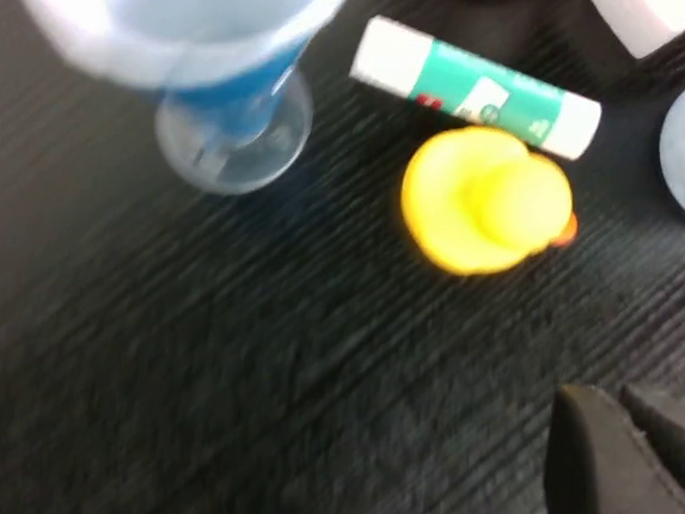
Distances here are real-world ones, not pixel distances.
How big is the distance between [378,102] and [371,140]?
0.047 feet

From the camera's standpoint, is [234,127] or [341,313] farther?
[341,313]

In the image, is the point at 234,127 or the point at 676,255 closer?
the point at 234,127

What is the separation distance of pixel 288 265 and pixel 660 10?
0.488 ft

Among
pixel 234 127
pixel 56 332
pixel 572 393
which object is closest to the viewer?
pixel 572 393

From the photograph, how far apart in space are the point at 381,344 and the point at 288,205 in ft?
0.191

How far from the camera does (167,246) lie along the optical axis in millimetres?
249

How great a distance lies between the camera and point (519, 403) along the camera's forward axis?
0.247 m

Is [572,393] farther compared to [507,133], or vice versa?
[507,133]

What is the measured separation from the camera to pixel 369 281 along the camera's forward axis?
25.0 cm

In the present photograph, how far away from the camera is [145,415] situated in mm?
241

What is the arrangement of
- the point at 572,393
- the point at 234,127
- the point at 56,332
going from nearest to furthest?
the point at 572,393 < the point at 234,127 < the point at 56,332

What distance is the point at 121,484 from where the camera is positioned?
0.780ft

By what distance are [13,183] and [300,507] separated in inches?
5.76

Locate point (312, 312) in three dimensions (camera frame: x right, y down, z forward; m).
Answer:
(-0.010, 0.019, 0.248)

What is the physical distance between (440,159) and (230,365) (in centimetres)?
9.7

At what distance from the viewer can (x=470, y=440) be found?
0.244m

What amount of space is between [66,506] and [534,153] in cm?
19.7

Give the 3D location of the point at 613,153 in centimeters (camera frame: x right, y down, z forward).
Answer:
(9.6, -3.7, 26.1)

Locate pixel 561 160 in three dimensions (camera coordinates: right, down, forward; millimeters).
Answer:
(77, -34, 260)

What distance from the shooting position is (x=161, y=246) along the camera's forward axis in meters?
0.249

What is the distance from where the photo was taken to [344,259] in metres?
0.251

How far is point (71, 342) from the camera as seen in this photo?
0.243m
